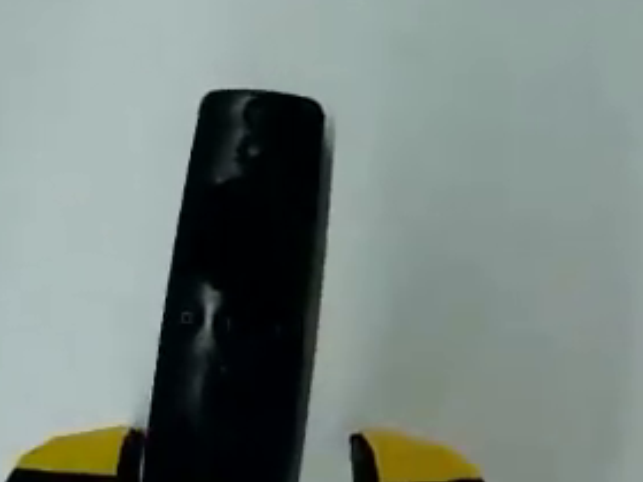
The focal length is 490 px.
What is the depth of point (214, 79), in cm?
15.6
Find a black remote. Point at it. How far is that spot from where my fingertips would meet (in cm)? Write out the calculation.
Where the fingertips would meet: at (242, 378), depth ~ 12.4 cm
Black remote: at (223, 428), depth ~ 10.2 cm
Forward = object depth - fingertip depth = 10.2 - 12.4 = -2.2 cm
Right of the fingertips ~ -0.4 cm
Down from the fingertips ~ 0.4 cm
Total distance = sqrt(forward**2 + right**2 + down**2) = sqrt((-2.2)**2 + (-0.4)**2 + 0.4**2) = 2.3 cm
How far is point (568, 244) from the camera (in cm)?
13.7
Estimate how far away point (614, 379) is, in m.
0.122
